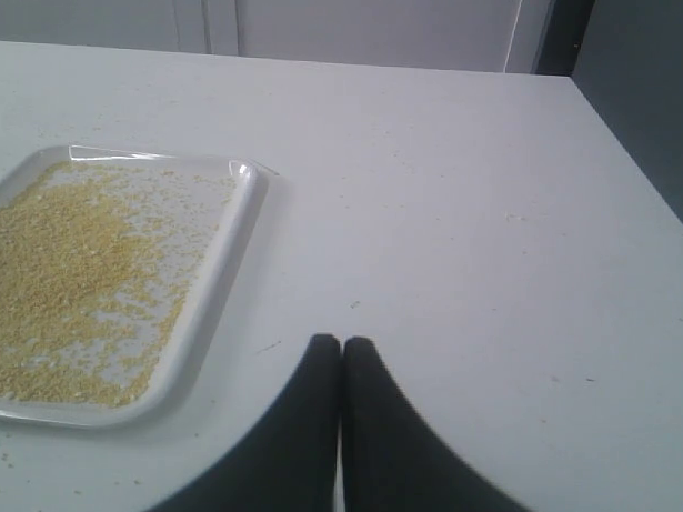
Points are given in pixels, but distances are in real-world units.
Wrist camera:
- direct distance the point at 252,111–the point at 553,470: 435 mm
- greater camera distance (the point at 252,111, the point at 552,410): the point at 252,111
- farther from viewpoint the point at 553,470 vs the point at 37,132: the point at 37,132
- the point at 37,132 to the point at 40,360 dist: 290 mm
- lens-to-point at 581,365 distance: 322 mm
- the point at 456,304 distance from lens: 356 mm
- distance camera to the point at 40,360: 305 mm
